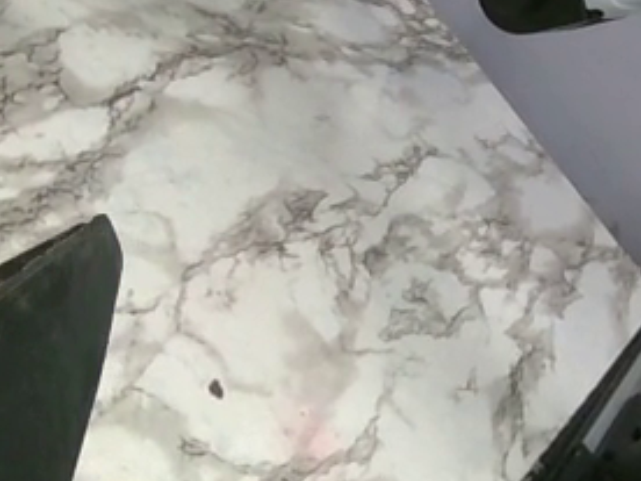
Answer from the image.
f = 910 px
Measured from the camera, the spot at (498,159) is 0.74 metres away.
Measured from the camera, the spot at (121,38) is 0.54 metres away.
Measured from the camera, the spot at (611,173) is 0.82 metres away.
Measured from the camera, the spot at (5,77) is 0.47 metres away.
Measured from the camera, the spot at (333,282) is 0.54 metres away.
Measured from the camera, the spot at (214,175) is 0.53 metres away.
